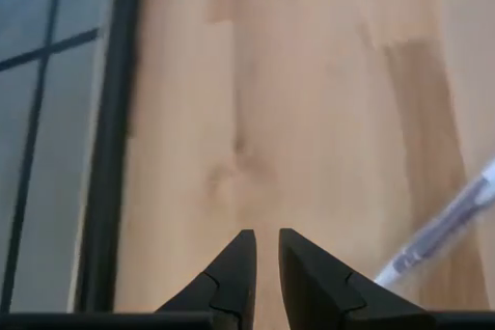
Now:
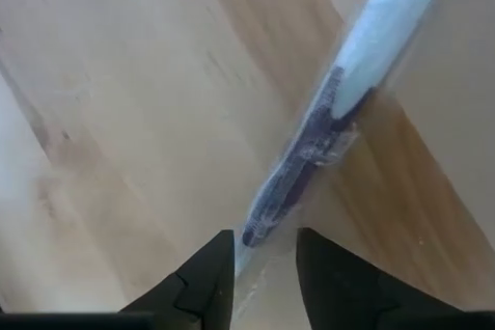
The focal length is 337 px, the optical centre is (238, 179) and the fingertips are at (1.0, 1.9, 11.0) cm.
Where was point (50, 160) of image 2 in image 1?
[236, 161]
